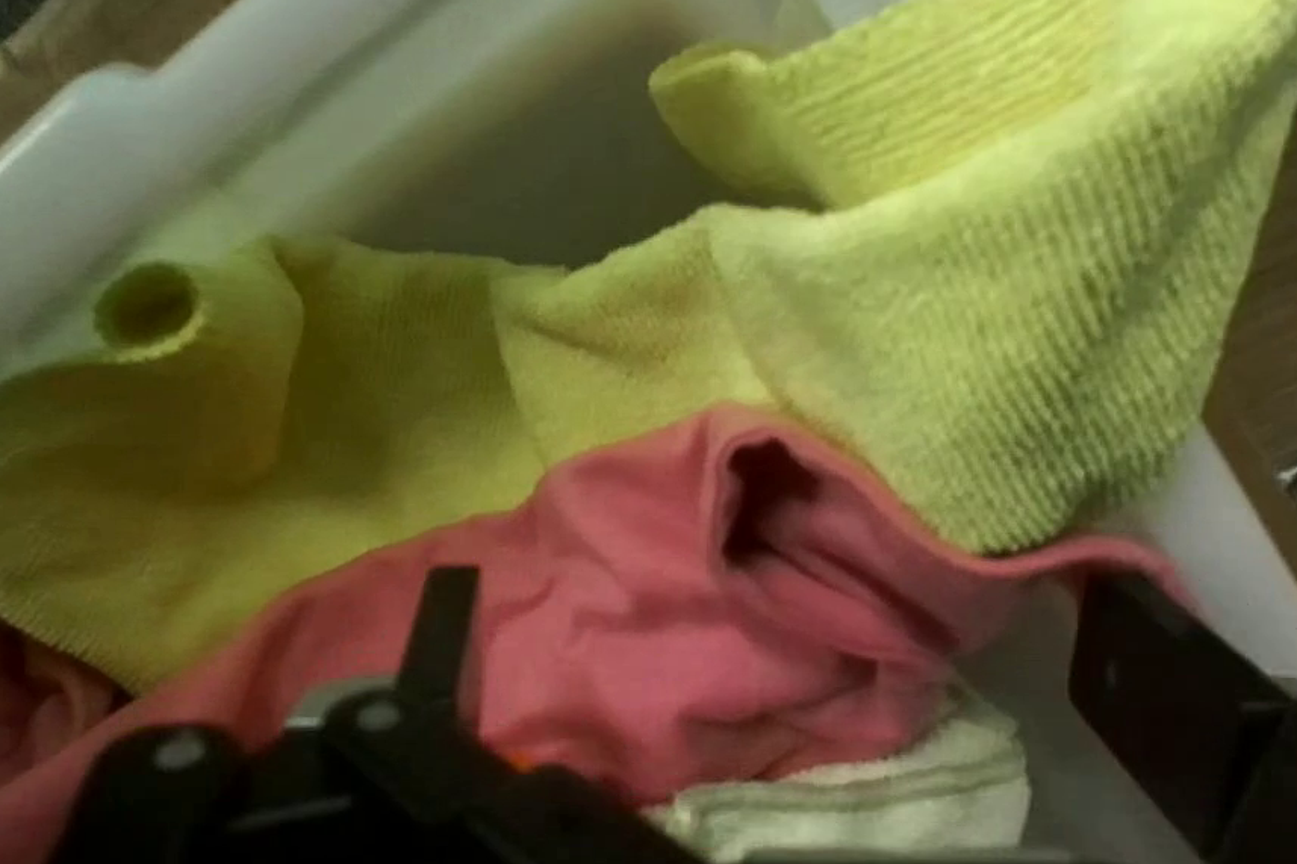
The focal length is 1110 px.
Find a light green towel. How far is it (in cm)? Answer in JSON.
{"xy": [336, 392], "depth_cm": 24.8}
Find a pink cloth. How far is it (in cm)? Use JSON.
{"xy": [774, 657], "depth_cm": 20.5}
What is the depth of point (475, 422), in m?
0.246
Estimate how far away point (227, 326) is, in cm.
18.8
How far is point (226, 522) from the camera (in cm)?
23.9
